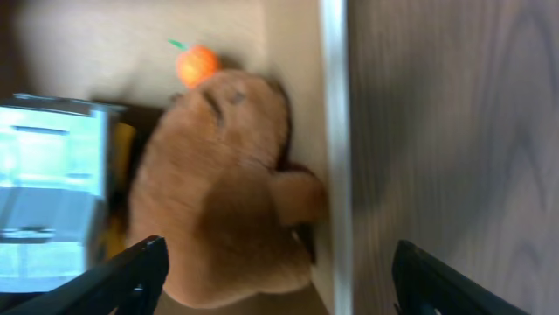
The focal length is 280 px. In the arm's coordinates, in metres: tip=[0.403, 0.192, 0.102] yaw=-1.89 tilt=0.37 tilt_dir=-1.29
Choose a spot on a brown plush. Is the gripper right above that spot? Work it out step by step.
Brown plush: pixel (214, 200)
Where the gripper would land: (255, 220)
Offset right in the picture ≈ -0.017 m
Offset up in the picture ≈ 0.010 m
Picture right, in the arm's axes = (cos(yaw), sin(yaw)) = (cos(-1.89), sin(-1.89)) = (-0.314, -0.949)
Picture up, in the arm's axes = (-sin(yaw), cos(yaw)) = (0.949, -0.314)
Move = offset right × picture right + offset up × picture up = -0.017 × (-0.314, -0.949) + 0.010 × (0.949, -0.314) = (0.015, 0.013) m
Goal = tip + move = (0.403, 0.192) + (0.015, 0.013) = (0.418, 0.205) m
Distance to move = √(0.015² + 0.013²) = 0.01985 m
Lined up (within 0.02 m)? 0.01985 < 0.02, so yes
